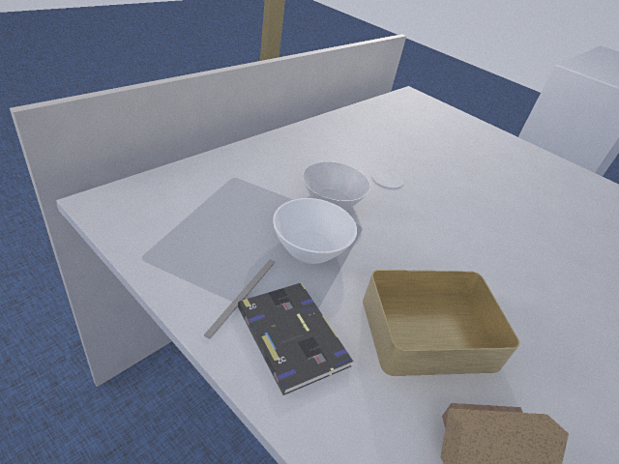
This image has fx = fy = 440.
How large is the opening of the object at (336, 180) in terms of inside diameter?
6.3 inches.
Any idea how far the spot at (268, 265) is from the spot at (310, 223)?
6.2 inches.
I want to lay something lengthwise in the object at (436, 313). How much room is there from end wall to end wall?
8.7 inches.
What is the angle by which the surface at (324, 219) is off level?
59°.
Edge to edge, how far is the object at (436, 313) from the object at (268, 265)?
7.5 inches.
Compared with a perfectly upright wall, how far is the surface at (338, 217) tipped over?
25°.
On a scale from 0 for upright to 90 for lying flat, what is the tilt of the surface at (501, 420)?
58°.
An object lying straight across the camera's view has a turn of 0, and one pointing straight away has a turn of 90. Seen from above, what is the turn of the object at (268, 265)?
64°.
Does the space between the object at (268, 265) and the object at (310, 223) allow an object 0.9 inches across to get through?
Yes.
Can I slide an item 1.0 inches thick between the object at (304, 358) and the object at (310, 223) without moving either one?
Yes.
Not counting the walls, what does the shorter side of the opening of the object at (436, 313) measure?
6.7 inches.
